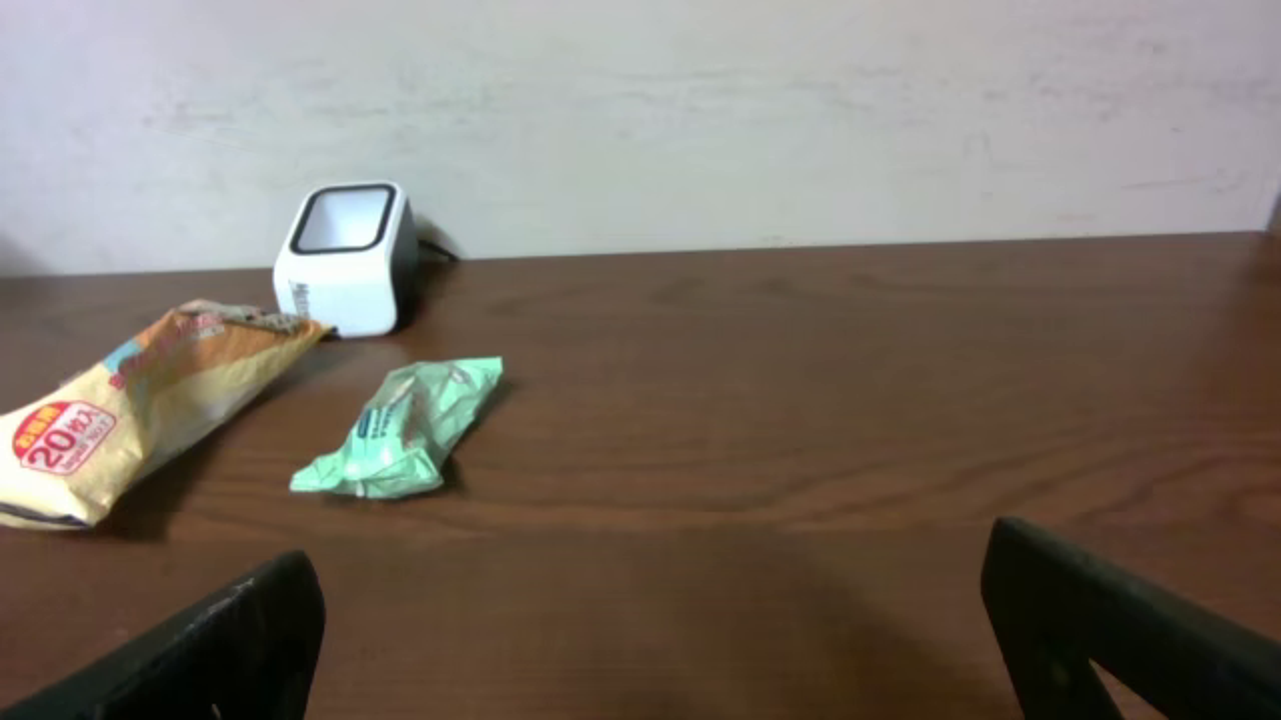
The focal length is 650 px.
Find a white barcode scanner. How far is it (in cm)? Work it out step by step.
Location: (345, 279)
Edges: (277, 260), (417, 260)
Size in pixels = 417 - 277 = 140 px
Physical size ≈ 10.3 cm
Distance from the camera = focal length · physical size / size in pixels = 650 · 10.3 / 140 = 47.8 cm
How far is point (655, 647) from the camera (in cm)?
26.2
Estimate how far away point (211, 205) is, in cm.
59.7
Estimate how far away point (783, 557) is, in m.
0.297
